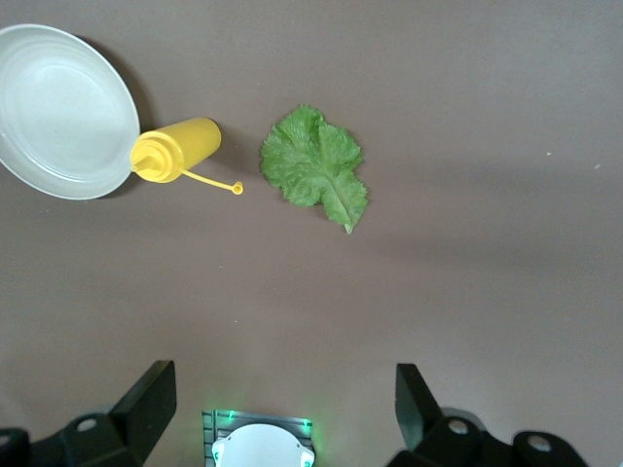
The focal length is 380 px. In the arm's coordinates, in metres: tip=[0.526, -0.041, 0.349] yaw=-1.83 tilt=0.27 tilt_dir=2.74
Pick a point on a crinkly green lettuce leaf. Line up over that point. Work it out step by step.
Crinkly green lettuce leaf: pixel (313, 165)
Spot straight below the gripper: (312, 183)
Offset right in the picture ≈ 0.002 m
Offset up in the picture ≈ 0.020 m
Picture right, in the arm's axes = (cos(yaw), sin(yaw)) = (cos(-1.83), sin(-1.83)) = (-0.256, -0.967)
Picture up, in the arm's axes = (-sin(yaw), cos(yaw)) = (0.967, -0.256)
Move = offset right × picture right + offset up × picture up = 0.002 × (-0.256, -0.967) + 0.020 × (0.967, -0.256) = (0.019, -0.007) m
New position = tip + move = (0.526, -0.041) + (0.019, -0.007) = (0.545, -0.048) m
Length of the move = √(0.019² + (-0.007)²) = 0.02025 m
Lined up already (within 0.02 m)? 0.02025 ≥ 0.02, so no
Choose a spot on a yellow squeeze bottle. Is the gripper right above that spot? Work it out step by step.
Yellow squeeze bottle: pixel (175, 149)
Spot straight below the gripper: (312, 183)
Offset right in the picture ≈ -0.119 m
Offset up in the picture ≈ 0.062 m
Picture right, in the arm's axes = (cos(yaw), sin(yaw)) = (cos(-1.83), sin(-1.83)) = (-0.256, -0.967)
Picture up, in the arm's axes = (-sin(yaw), cos(yaw)) = (0.967, -0.256)
Move = offset right × picture right + offset up × picture up = -0.119 × (-0.256, -0.967) + 0.062 × (0.967, -0.256) = (0.090, 0.099) m
New position = tip + move = (0.526, -0.041) + (0.090, 0.099) = (0.616, 0.058) m
Length of the move = √(0.090² + 0.099²) = 0.134 m
Lined up (within 0.02 m)? 0.134 ≥ 0.02, so no
